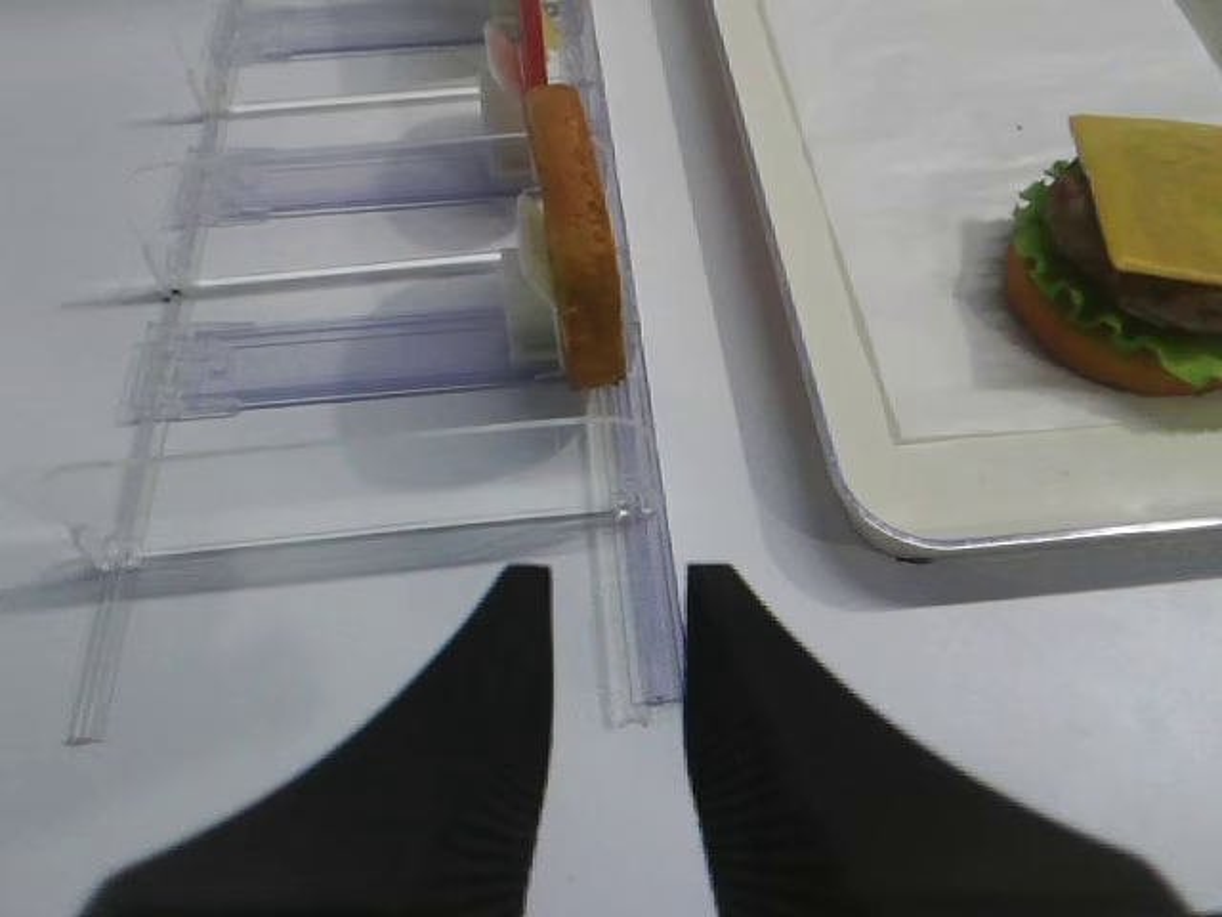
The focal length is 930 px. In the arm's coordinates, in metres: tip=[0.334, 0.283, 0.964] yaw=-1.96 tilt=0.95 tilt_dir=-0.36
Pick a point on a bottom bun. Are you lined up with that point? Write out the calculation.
Bottom bun: pixel (1098, 356)
Spot straight below the gripper: (633, 840)
Error right in the picture ≈ 0.165 m
Error up in the picture ≈ 0.152 m
Picture right, in the arm's axes = (cos(yaw), sin(yaw)) = (cos(-1.96), sin(-1.96)) = (-0.379, -0.925)
Picture up, in the arm's axes = (-sin(yaw), cos(yaw)) = (0.925, -0.379)
Move = error right · picture right + error up · picture up = 0.165 · (-0.379, -0.925) + 0.152 · (0.925, -0.379) = (0.078, -0.210) m
Target = tip + move = (0.334, 0.283) + (0.078, -0.210) = (0.412, 0.073) m
Distance to move = √(0.078² + (-0.210)²) = 0.224 m
Lined up (within 0.02 m)? 0.224 ≥ 0.02, so no
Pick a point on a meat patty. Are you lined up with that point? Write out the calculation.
Meat patty: pixel (1075, 220)
Spot straight below the gripper: (633, 840)
Error right in the picture ≈ 0.156 m
Error up in the picture ≈ 0.189 m
Picture right, in the arm's axes = (cos(yaw), sin(yaw)) = (cos(-1.96), sin(-1.96)) = (-0.379, -0.925)
Picture up, in the arm's axes = (-sin(yaw), cos(yaw)) = (0.925, -0.379)
Move = error right · picture right + error up · picture up = 0.156 · (-0.379, -0.925) + 0.189 · (0.925, -0.379) = (0.116, -0.216) m
Target = tip + move = (0.334, 0.283) + (0.116, -0.216) = (0.450, 0.067) m
Distance to move = √(0.116² + (-0.216)²) = 0.245 m
Lined up (within 0.02 m)? 0.245 ≥ 0.02, so no
